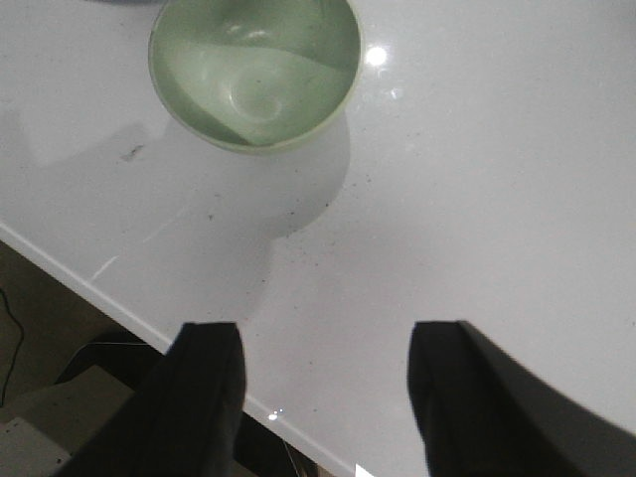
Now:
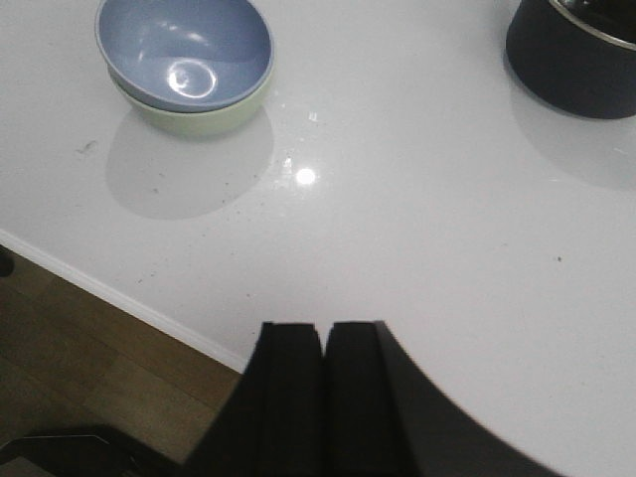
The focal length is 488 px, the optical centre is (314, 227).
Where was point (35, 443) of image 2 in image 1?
[106, 348]
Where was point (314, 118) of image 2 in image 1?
[405, 125]
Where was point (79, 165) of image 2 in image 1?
[124, 178]
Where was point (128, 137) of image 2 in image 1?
[180, 142]
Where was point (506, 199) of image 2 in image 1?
out of view
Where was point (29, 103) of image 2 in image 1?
[66, 90]
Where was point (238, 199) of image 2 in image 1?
[305, 234]
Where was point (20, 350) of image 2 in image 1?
hidden
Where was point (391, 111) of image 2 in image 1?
[506, 118]
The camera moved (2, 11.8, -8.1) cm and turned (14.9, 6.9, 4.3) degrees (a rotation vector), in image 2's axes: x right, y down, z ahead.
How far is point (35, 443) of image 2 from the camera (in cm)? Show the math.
In image 1: (106, 348)
Lens distortion: small
Corrected for the turn = (106, 348) rotated by (-14.9, -6.9, -4.3) degrees = (19, 531)
Disparity in y = 531 - 443 = 88 px
Pixels from centre = 531 - 227 = 304 px
Depth = (focal length * move down - pixels from centre * move ahead) / disparity = (488 * 11.8 - 304 * (-8.1)) / 88 = (5758.4 - (-2462.4)) / 88 = 8220.8 / 88 = 93.4 cm
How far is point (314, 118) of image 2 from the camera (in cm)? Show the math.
In image 1: (405, 125)
Lens distortion: small
Corrected for the turn = (405, 125) rotated by (-14.9, -6.9, -4.3) degrees = (341, 250)
Disparity in y = 250 - 118 = 132 px
Pixels from centre = 250 - 227 = 23 px
Depth = (focal length * move down - pixels from centre * move ahead) / disparity = (488 * 11.8 - 23 * (-8.1)) / 132 = (5758.4 - (-186.3)) / 132 = 5944.7 / 132 = 45.0 cm
